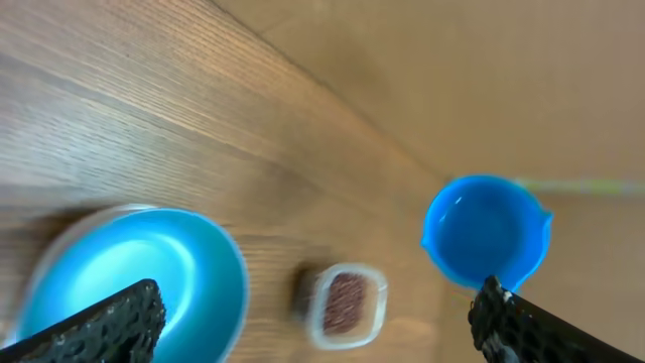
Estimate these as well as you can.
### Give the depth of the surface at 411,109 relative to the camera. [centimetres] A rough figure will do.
57 centimetres

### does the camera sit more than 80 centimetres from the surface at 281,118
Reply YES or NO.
NO

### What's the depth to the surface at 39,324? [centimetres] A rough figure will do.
24 centimetres

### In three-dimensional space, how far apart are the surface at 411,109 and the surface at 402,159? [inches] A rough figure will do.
7 inches

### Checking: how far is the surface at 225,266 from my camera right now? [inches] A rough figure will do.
13 inches

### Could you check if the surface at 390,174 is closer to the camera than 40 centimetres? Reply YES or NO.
NO

